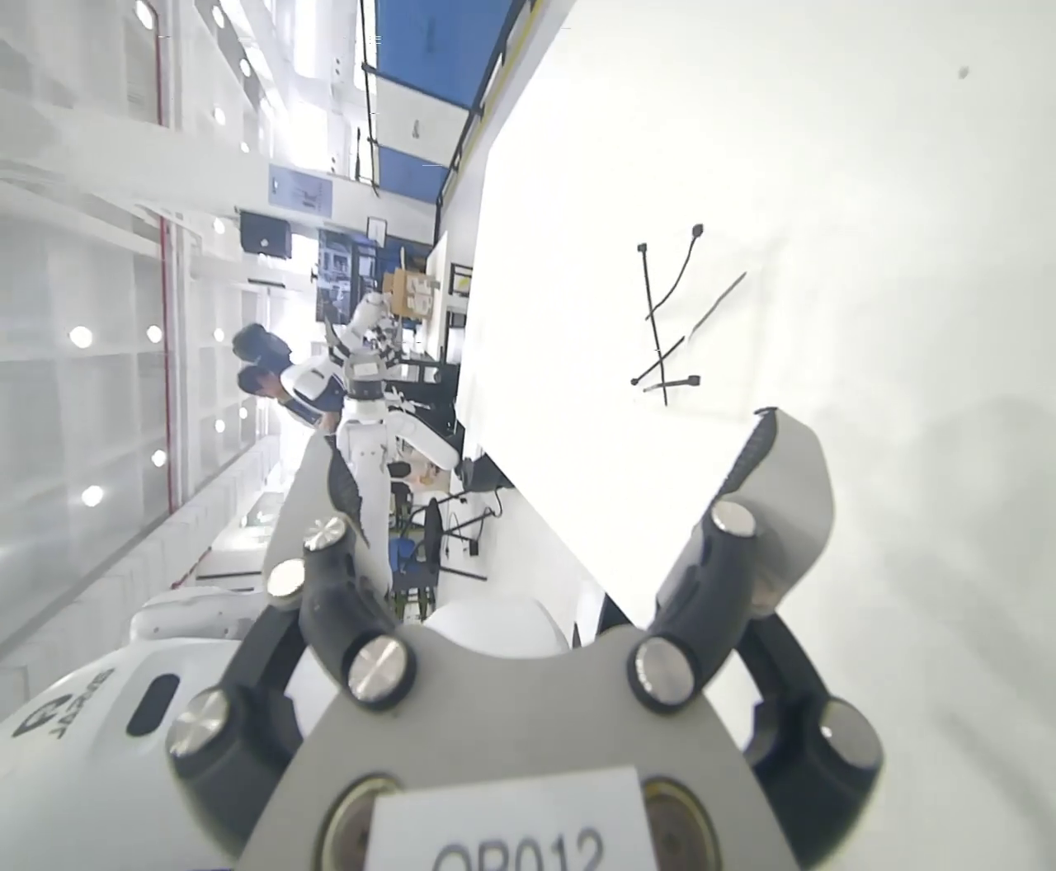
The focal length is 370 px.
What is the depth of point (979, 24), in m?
0.117
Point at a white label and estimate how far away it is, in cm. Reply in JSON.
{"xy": [584, 821], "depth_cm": 4.3}
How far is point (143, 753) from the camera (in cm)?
32.4
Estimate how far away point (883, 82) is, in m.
0.143
